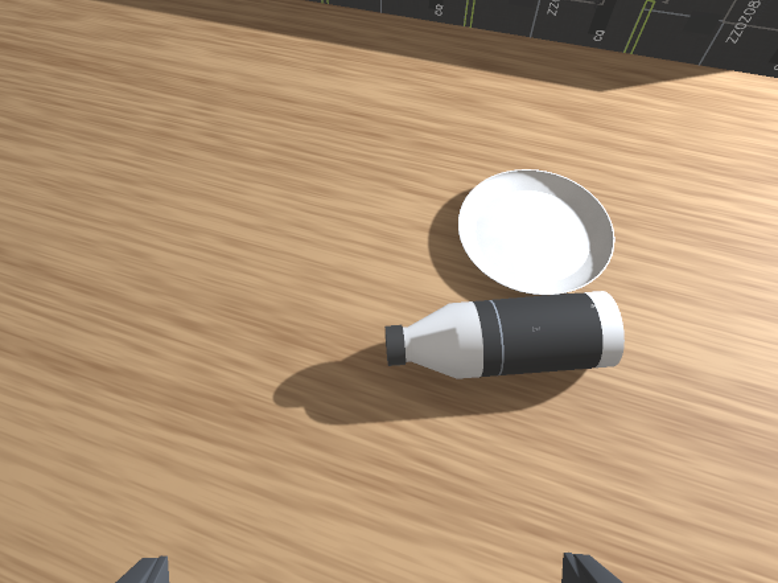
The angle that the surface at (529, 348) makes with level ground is 43 deg.
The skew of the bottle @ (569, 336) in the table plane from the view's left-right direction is 5 deg.
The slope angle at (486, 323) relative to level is 1 deg.
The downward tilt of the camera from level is 62 deg.
